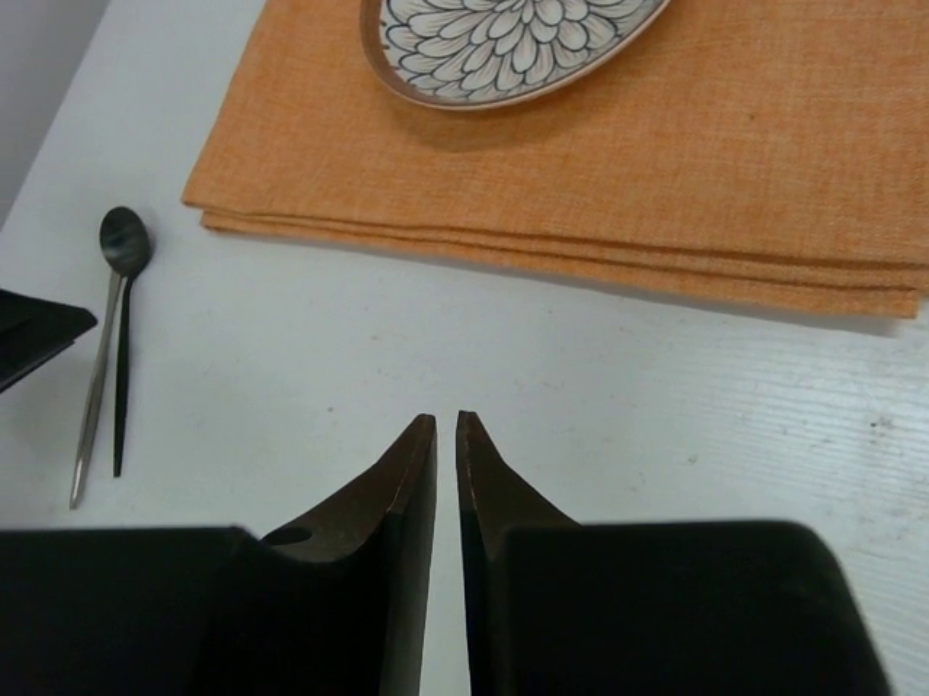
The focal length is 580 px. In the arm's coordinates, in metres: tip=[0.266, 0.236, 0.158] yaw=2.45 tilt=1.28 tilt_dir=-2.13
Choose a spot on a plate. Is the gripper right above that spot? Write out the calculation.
Plate: at (450, 54)
Going straight down, the gripper lands at: (576, 491)
Gap right in the picture ≈ -0.049 m
Gap up in the picture ≈ 0.265 m
Picture right, in the arm's axes = (cos(yaw), sin(yaw)) = (cos(2.45), sin(2.45)) = (-0.770, 0.638)
Picture up, in the arm's axes = (-sin(yaw), cos(yaw)) = (-0.638, -0.770)
Move = gap right × picture right + gap up × picture up = -0.049 × (-0.770, 0.638) + 0.265 × (-0.638, -0.770) = (-0.131, -0.235) m
Target = tip + move = (0.266, 0.236) + (-0.131, -0.235) = (0.135, 0.001) m
Length of the move = √((-0.131)² + (-0.235)²) = 0.269 m
Lined up (within 0.02 m)? 0.269 ≥ 0.02, so no
